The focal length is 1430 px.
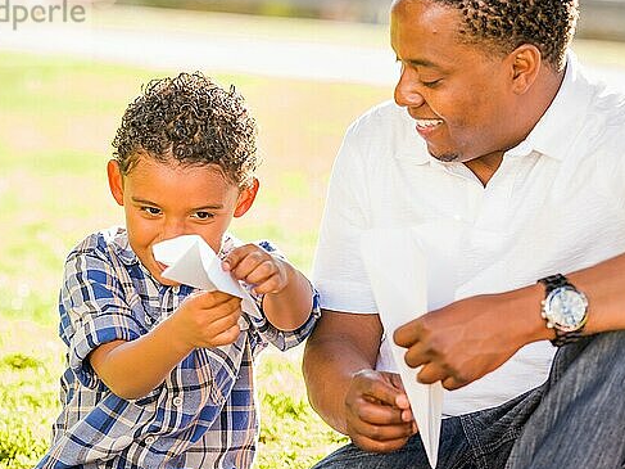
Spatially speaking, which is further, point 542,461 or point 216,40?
point 216,40

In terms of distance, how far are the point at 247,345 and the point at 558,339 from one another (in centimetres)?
91

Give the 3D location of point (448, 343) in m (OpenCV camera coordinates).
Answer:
(0.25, 0.20, 2.69)

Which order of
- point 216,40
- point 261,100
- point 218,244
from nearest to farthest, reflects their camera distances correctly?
point 218,244
point 261,100
point 216,40

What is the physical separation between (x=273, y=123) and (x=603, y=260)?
9.19m

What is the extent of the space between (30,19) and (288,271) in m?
15.3

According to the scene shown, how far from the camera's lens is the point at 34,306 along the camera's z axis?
6.06 meters

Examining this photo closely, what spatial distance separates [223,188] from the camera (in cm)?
323

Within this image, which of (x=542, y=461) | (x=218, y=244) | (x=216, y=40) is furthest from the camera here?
(x=216, y=40)

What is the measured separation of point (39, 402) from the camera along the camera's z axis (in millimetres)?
4606

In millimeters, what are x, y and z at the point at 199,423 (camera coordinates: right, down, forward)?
(-263, 439, 3335)

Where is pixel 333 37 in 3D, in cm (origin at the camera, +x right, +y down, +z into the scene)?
(25, -243, 1775)

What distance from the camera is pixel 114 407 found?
3.26 meters

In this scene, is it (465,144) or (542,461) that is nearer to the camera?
(542,461)

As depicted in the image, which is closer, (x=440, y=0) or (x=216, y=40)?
(x=440, y=0)

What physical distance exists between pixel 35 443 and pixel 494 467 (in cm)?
160

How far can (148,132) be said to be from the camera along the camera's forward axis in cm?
325

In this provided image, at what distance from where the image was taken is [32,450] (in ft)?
13.8

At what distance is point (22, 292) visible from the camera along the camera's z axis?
636cm

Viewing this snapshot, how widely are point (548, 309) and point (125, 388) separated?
3.15 ft

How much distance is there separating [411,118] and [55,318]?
2.76m

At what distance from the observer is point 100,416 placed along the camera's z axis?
3254mm

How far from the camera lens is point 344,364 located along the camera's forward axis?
129 inches
